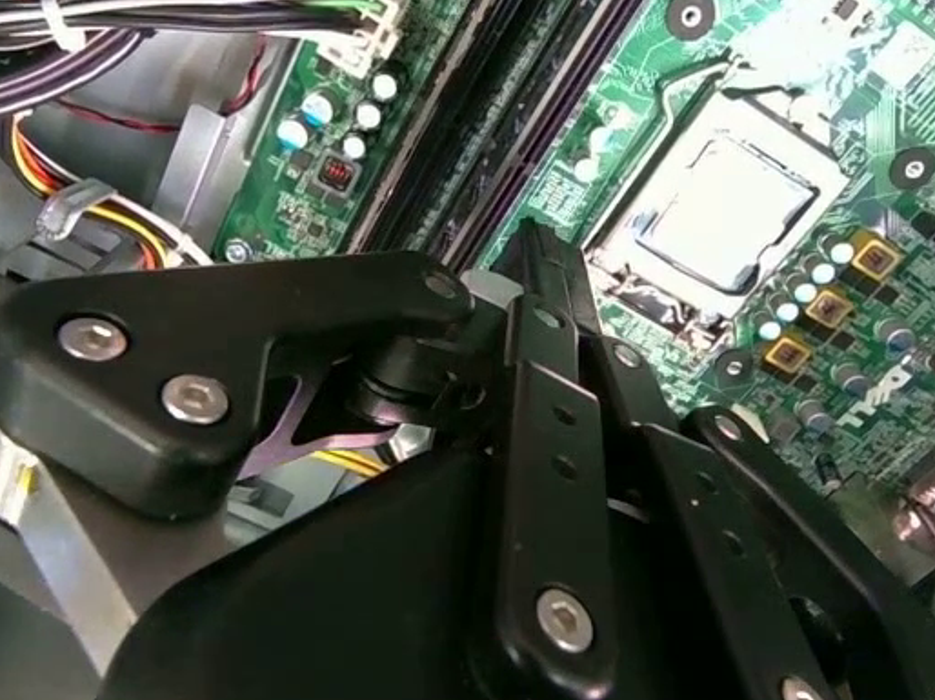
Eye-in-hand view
1. Do you know how wide the CPU socket is? In cm, please.
5.6
2. What distance is the CPU socket from the camera at? In cm, please.
19.4
